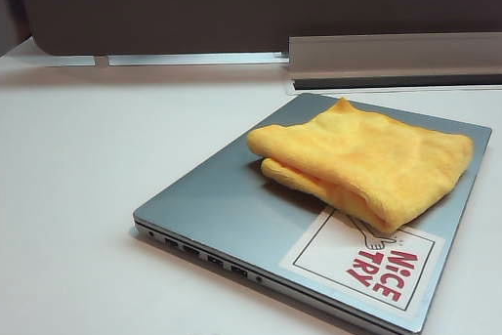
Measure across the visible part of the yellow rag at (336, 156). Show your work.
Physical size ~ 17.6 cm
Edges: (251, 131), (448, 191)
Size in pixels = sqrt((448 - 251)**2 + (191 - 131)**2) = 206 px
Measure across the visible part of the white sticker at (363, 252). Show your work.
Physical size ~ 8.9 cm
Edges: (308, 229), (428, 280)
Size in pixels = sqrt((428 - 308)**2 + (280 - 229)**2) = 130 px
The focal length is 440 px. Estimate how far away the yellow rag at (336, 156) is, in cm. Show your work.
Depth = focal length * physical size / size in pixels = 440 * 17.6 / 206 = 37.6 cm
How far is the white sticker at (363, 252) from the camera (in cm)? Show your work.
Depth = focal length * physical size / size in pixels = 440 * 8.9 / 130 = 30.1 cm
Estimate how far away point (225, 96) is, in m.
0.65
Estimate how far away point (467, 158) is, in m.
0.39
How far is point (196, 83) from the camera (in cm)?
70.2
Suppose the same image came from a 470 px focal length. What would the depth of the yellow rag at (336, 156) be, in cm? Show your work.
Depth = focal length * physical size / size in pixels = 470 * 17.6 / 206 = 40.2 cm
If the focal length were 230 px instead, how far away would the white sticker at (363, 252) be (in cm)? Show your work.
Depth = focal length * physical size / size in pixels = 230 * 8.9 / 130 = 15.7 cm
